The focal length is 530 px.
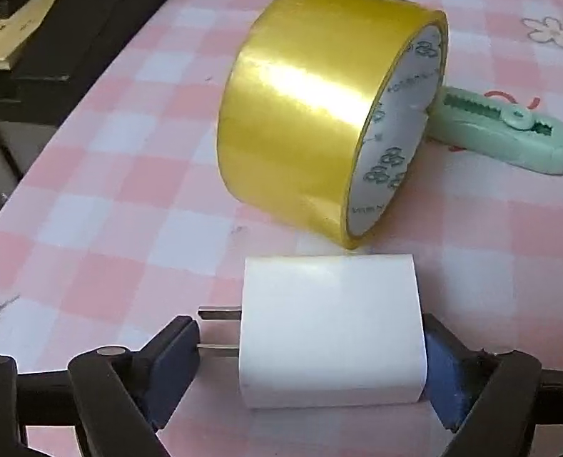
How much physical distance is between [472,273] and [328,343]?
0.070m

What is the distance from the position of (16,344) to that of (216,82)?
158mm

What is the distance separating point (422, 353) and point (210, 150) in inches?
5.24

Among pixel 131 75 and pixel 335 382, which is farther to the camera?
pixel 131 75

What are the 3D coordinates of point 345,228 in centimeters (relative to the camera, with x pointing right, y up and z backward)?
(1.9, 0.0, -15.5)

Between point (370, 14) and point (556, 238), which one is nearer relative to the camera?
point (370, 14)

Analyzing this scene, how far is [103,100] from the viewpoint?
0.847ft

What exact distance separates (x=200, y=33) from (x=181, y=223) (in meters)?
0.139

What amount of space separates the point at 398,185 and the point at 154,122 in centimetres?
11.8

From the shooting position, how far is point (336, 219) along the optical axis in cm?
15.1

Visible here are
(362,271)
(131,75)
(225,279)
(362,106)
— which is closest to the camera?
(362,106)

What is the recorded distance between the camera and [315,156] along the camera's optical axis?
14.0cm

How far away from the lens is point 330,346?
14.2 cm

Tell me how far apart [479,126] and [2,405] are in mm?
198

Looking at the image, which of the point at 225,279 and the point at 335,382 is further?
the point at 225,279

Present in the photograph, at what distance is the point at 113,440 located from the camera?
7.2 cm

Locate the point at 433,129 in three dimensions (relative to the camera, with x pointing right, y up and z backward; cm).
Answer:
(6.5, 4.2, -22.0)

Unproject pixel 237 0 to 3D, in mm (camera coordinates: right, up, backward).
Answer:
(-29, 143, -313)

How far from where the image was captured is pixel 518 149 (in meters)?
0.206

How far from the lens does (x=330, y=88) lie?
0.135 meters

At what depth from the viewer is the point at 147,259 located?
19.5 centimetres

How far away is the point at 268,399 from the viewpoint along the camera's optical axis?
0.146 meters

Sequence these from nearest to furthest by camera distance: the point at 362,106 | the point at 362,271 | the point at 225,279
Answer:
1. the point at 362,106
2. the point at 362,271
3. the point at 225,279
